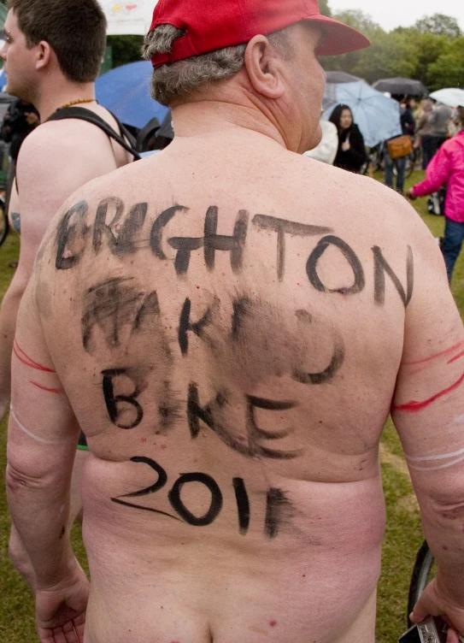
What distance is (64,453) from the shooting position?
5.21 ft

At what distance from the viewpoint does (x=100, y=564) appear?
144 cm

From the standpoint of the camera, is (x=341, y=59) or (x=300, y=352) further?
(x=341, y=59)

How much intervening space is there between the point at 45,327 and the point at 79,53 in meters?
1.49

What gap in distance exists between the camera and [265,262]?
124 cm

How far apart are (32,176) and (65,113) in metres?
0.31

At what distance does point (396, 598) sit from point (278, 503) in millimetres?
2313

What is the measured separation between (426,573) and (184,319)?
6.43 feet

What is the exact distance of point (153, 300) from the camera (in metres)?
1.29

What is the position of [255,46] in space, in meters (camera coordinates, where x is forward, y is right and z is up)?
(1.38, 0.05, 0.57)

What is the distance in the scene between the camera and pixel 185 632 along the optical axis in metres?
1.34

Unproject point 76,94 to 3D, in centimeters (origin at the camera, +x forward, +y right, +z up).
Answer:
(253, -59, 86)

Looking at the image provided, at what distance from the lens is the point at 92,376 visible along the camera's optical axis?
1.36 meters

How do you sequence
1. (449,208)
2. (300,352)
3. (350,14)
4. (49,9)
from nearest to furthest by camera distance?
1. (300,352)
2. (49,9)
3. (449,208)
4. (350,14)

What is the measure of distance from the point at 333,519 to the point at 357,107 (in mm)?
13864

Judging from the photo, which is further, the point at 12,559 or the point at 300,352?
the point at 12,559

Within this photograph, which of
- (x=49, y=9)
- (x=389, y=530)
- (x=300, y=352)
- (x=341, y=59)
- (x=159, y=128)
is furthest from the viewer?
(x=341, y=59)

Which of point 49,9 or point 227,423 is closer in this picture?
point 227,423

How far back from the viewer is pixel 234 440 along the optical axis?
1.30 meters

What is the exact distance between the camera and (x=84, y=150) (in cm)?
230

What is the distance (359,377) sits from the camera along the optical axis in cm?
125

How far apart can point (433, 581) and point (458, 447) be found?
0.49 meters

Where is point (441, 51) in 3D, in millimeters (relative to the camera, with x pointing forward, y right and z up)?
(60906, 19079, 24569)
